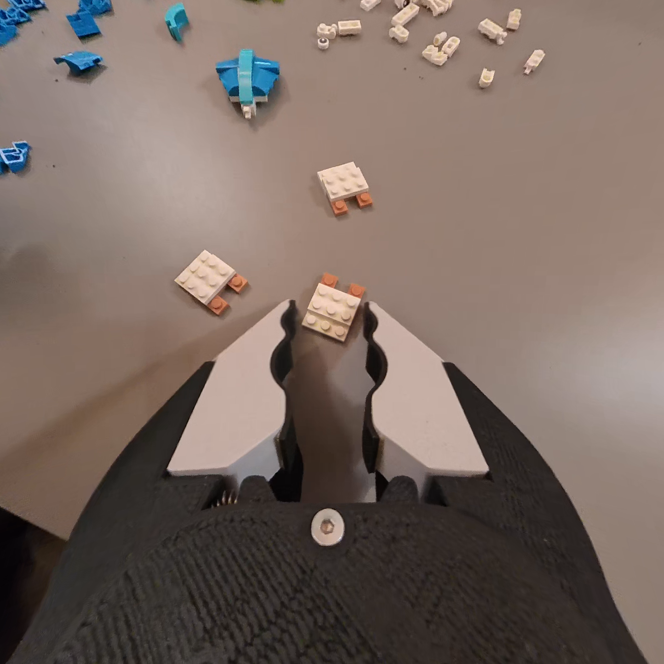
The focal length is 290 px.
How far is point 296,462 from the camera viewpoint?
0.136 metres

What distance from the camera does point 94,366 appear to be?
0.476 ft

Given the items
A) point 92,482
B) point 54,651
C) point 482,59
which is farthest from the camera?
point 482,59

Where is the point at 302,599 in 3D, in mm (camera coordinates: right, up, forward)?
(-4, -39, 43)

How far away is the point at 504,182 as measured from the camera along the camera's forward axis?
0.180m

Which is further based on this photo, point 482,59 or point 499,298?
point 482,59

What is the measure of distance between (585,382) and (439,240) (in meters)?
0.107

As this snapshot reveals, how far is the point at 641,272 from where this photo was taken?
0.165m

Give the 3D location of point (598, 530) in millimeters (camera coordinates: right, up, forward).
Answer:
(121, -90, 131)

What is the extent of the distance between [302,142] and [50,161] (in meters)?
0.158

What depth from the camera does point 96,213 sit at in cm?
16.8

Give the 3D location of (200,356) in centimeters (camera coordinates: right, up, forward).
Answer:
(-6.8, -1.2, 14.8)

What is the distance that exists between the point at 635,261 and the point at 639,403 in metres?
0.083

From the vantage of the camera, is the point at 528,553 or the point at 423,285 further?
the point at 423,285

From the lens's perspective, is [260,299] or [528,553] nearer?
[528,553]

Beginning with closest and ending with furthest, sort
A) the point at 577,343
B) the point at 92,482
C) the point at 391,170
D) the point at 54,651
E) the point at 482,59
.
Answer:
the point at 54,651 < the point at 92,482 < the point at 577,343 < the point at 391,170 < the point at 482,59

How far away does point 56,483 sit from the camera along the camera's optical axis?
0.430ft

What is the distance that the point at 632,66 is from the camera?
0.681 feet

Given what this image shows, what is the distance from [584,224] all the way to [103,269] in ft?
0.929

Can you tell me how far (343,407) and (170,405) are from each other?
0.083 m

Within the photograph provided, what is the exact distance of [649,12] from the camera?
0.224 m

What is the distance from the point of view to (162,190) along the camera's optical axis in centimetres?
17.3

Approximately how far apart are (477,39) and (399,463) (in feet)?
1.000
